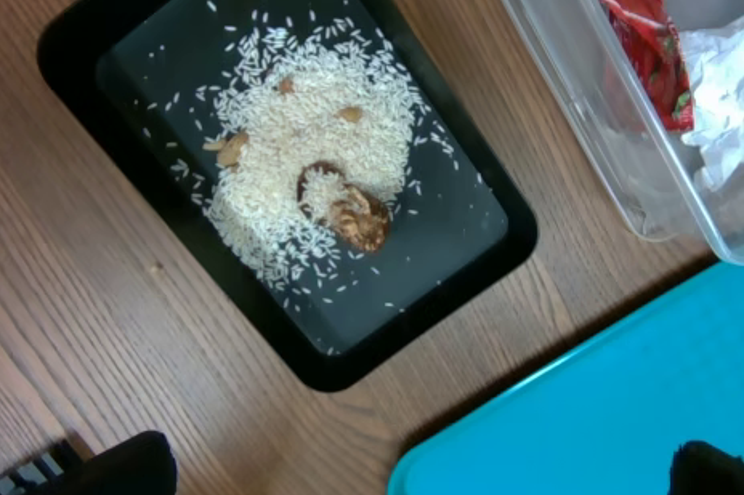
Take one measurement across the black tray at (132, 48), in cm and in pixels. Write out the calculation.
Real span ≈ 19.9 cm
Edges: (178, 234), (413, 36)
Span in the image = √((413 - 178)² + (234 - 36)²) = 307 px
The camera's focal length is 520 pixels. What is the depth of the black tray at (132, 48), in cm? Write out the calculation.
Depth = focal length · real span / span in the image = 520 · 19.9 / 307 = 33.7 cm
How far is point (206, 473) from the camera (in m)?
0.389
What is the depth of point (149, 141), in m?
0.334
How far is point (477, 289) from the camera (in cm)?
36.3
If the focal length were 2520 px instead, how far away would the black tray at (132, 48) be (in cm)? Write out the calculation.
Depth = focal length · real span / span in the image = 2520 · 19.9 / 307 = 163.3 cm
